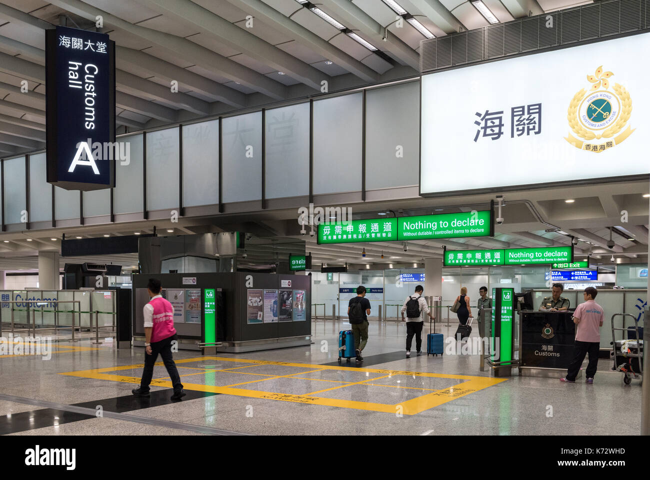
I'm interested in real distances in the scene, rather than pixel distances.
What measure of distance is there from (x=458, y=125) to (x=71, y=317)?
1856cm

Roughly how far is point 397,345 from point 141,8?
12.2 meters

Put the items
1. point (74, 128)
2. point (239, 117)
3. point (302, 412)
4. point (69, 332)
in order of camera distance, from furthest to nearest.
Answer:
1. point (69, 332)
2. point (239, 117)
3. point (74, 128)
4. point (302, 412)

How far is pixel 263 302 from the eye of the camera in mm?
16609

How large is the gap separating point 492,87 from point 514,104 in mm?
604

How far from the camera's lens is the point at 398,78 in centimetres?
1362

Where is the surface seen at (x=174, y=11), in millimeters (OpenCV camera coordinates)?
(-2536, -3844, 9711)

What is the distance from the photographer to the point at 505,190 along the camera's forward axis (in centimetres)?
1195

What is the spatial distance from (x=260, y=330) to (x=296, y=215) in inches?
139

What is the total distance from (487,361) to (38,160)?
1583 cm

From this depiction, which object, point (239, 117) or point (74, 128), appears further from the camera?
point (239, 117)

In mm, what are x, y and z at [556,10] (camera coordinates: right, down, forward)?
(4529, -4494, 11305)

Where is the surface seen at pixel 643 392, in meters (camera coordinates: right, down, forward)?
(2.45, 1.17, 4.45)

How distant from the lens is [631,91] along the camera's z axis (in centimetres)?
1087

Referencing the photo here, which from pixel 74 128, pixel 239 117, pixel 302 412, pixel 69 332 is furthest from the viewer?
pixel 69 332

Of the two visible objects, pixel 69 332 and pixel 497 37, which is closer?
pixel 497 37

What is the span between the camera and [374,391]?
30.3ft

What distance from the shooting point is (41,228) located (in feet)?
65.2

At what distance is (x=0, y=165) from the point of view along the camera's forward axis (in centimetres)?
2089

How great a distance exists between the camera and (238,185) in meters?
15.7

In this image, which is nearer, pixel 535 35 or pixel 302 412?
pixel 302 412

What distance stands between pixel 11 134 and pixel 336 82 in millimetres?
10556

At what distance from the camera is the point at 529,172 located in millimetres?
11656
